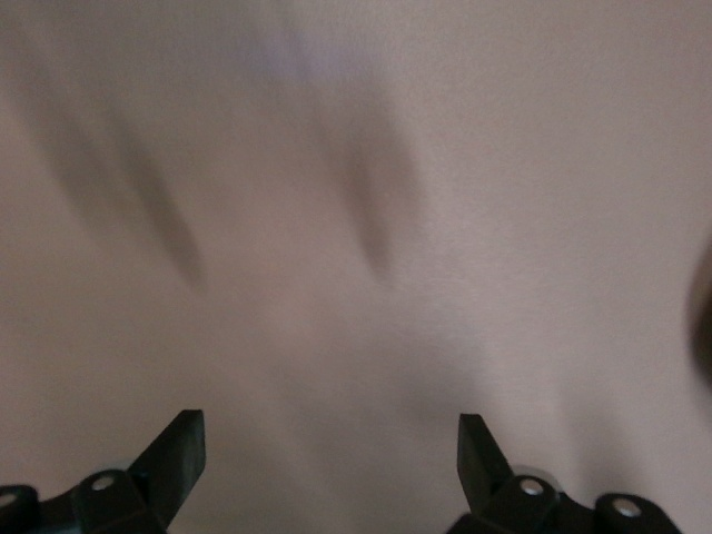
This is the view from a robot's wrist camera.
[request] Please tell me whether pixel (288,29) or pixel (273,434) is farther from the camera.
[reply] Pixel (273,434).
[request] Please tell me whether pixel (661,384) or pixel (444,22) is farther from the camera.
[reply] Pixel (661,384).
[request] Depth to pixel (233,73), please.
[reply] Around 18.4cm.
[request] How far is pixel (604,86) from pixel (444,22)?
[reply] Around 7.7cm.
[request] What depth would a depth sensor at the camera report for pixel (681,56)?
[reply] Around 18.6cm.
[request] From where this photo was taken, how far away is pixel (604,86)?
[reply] Around 19.0cm.
